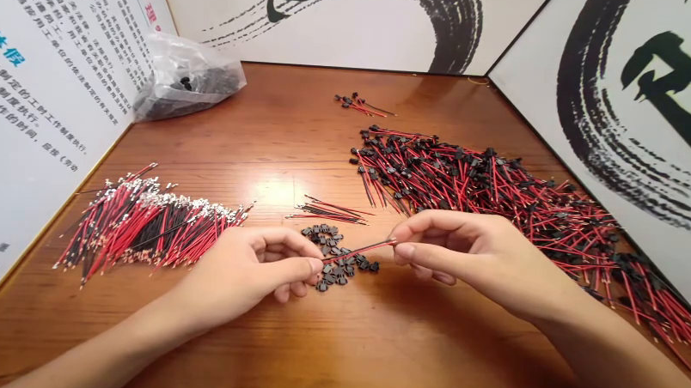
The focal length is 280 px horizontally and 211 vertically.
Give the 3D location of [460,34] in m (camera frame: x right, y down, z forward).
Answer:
(0.195, -0.375, 0.532)

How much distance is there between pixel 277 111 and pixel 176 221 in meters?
0.286

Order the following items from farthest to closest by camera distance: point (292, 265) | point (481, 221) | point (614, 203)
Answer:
point (614, 203) → point (481, 221) → point (292, 265)

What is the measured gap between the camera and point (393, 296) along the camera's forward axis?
27.4 centimetres

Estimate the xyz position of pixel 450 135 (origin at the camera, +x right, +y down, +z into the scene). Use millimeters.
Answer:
(154, -119, 457)

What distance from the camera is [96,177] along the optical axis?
29.5cm

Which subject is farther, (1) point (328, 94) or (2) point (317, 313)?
(1) point (328, 94)

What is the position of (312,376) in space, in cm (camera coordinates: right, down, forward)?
(-2.8, 18.9, 21.9)

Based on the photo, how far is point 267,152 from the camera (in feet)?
1.190

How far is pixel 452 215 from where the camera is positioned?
22.0cm

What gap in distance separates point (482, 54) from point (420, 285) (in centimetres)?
58.8

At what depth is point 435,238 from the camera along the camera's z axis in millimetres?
249

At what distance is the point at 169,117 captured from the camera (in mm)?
367

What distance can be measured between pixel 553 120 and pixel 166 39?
568 millimetres

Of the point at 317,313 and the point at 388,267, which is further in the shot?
the point at 388,267

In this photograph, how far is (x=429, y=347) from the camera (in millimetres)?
254

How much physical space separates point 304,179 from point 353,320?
0.203 m

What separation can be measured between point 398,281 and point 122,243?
0.271 m

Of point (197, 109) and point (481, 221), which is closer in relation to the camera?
point (481, 221)

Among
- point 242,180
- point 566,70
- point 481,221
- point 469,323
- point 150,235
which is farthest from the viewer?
point 566,70

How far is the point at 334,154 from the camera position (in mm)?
385

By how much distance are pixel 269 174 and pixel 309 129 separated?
0.127 meters

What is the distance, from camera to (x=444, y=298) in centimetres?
28.8
